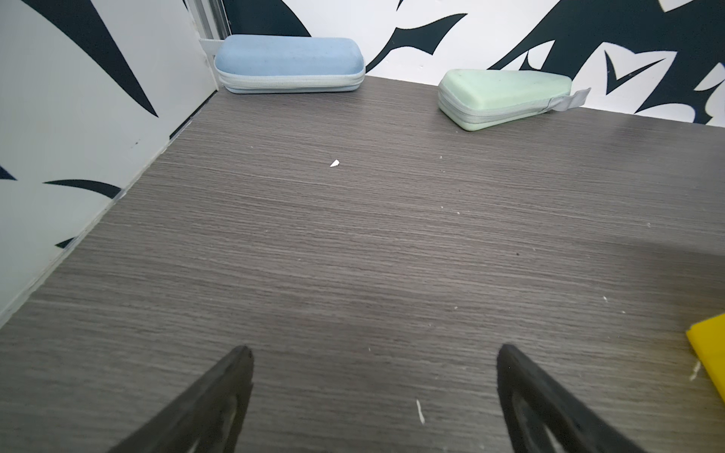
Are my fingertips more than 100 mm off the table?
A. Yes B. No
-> B
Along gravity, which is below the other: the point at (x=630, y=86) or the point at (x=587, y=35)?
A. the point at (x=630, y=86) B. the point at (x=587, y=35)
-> A
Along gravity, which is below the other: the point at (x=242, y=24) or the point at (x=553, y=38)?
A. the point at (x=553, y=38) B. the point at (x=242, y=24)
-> B
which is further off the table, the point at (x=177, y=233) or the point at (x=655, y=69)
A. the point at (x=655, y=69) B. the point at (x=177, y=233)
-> A
